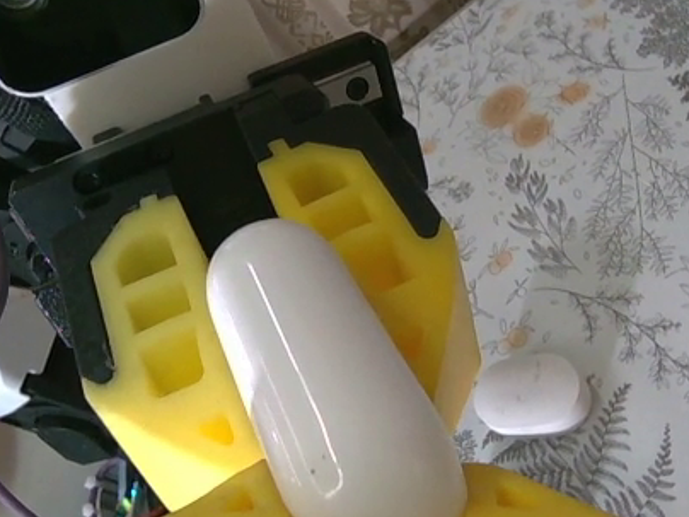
Q: How far back from the lens is the point at (625, 417)? I need it in centimeters. Format: JSON
A: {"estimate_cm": 32.9}
Q: How far back from the lens is the point at (396, 318)? I need it in centimeters. Format: JSON
A: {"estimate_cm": 11.0}
Q: How far back from the lens is the point at (683, 118)? I need it in centimeters. Format: JSON
A: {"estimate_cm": 39.5}
Q: How far back from the lens is the point at (401, 249)? I need it in centimeters. Format: JSON
A: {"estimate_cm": 11.8}
Q: How far back from the lens is the point at (509, 36)? I need it in centimeters. Format: JSON
A: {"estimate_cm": 53.8}
Q: How far back from the lens is the point at (241, 43)? I need it in centimeters. Format: JSON
A: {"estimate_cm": 16.0}
Q: Tell me how far into the scene the point at (515, 116) sits, measured from the camera. I need it in centimeters. Format: JSON
A: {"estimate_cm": 48.6}
Q: Distance between the point at (241, 43) and the point at (509, 36) please
I need it in centimeters. Format: JSON
A: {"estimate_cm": 43.1}
